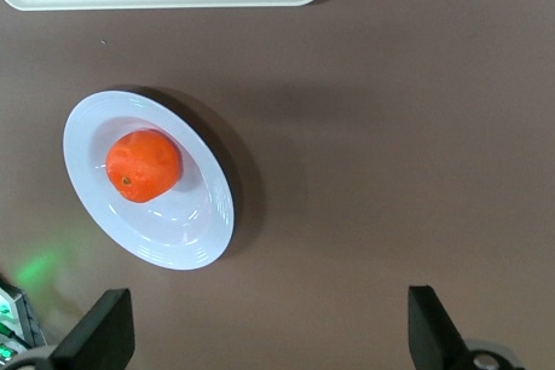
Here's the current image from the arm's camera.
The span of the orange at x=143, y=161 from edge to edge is 7.6 centimeters.
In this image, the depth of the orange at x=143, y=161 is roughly 46.2 centimeters.
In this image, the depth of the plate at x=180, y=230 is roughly 53.2 centimeters.
